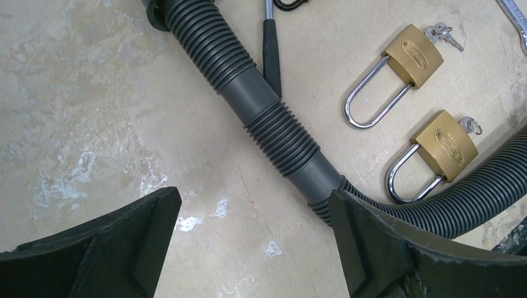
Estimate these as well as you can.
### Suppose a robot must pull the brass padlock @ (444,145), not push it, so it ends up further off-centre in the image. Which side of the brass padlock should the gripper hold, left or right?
Right.

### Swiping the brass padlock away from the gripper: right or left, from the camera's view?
Right.

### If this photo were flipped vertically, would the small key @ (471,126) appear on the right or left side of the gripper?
Right.

